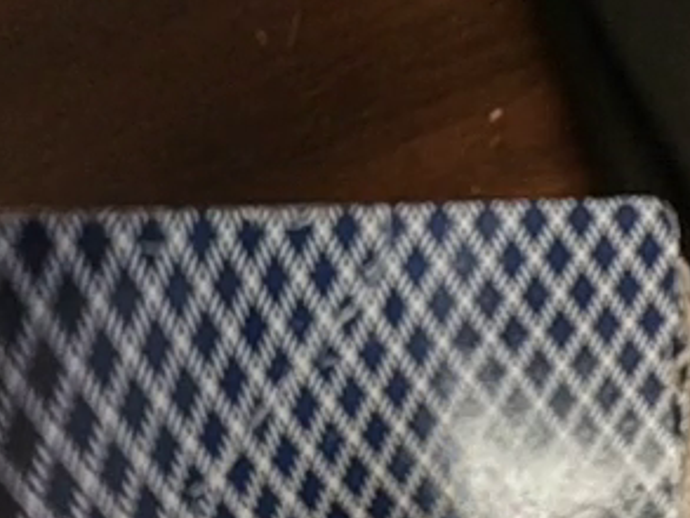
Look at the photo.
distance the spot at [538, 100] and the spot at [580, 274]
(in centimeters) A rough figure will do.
8
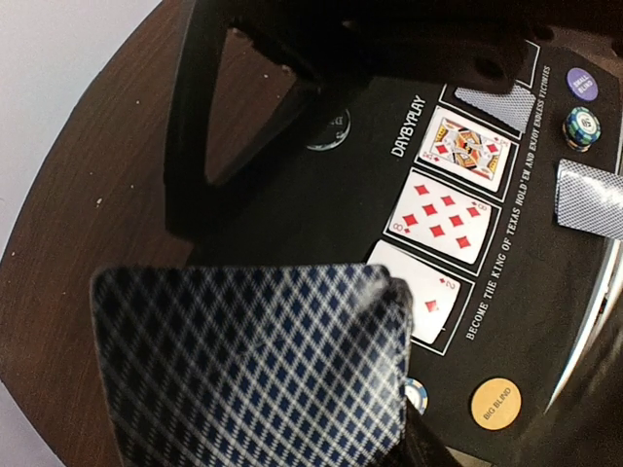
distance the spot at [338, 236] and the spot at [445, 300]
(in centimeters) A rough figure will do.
11
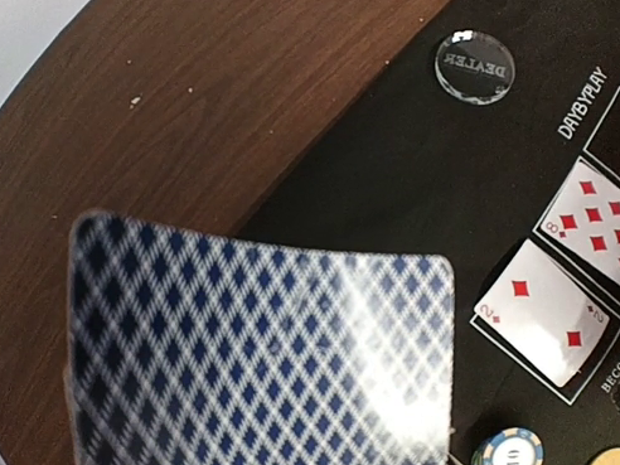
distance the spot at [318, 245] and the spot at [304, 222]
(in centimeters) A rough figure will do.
2
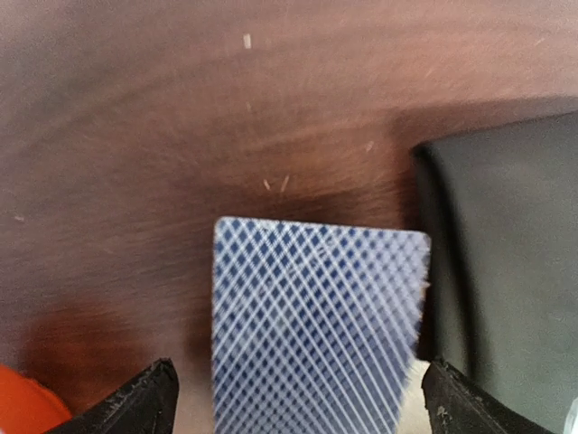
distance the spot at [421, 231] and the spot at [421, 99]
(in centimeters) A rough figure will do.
5
